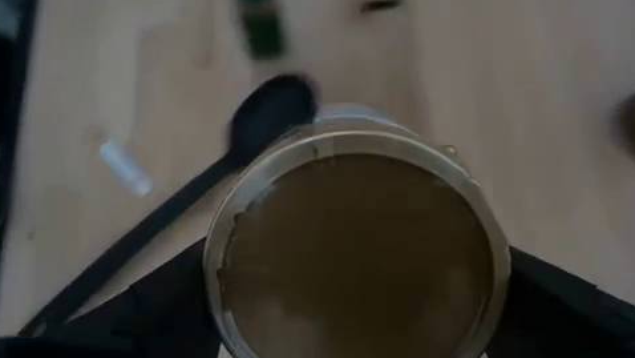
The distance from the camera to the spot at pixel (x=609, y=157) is 0.27 meters.
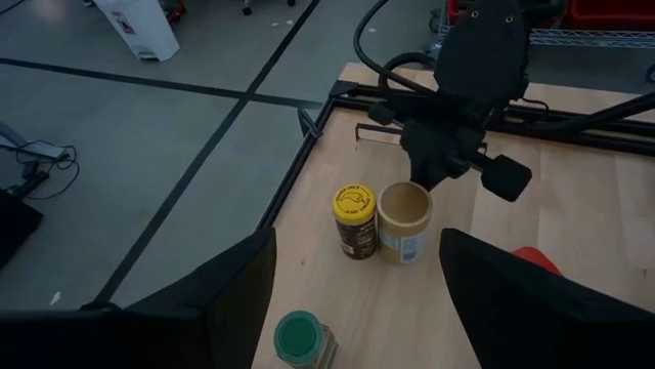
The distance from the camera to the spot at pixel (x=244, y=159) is 1.88 meters.
